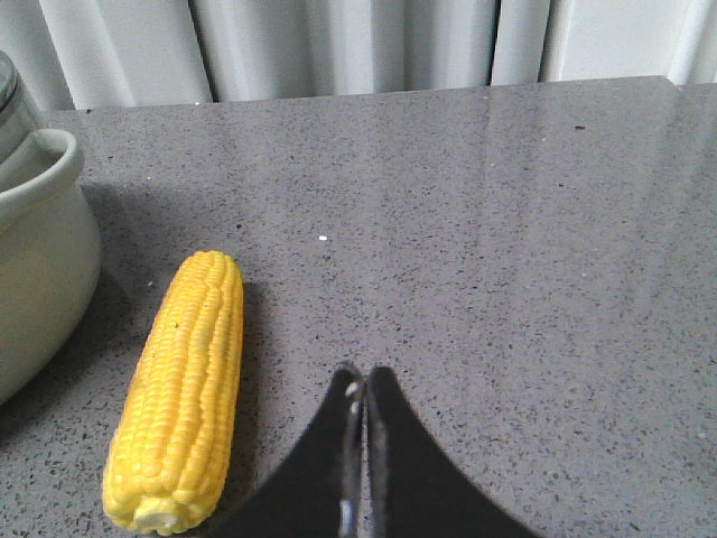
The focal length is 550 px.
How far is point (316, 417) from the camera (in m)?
0.092
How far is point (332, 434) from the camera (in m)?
0.087
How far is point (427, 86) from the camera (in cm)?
62.6
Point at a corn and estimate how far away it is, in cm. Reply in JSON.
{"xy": [179, 391], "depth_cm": 23.9}
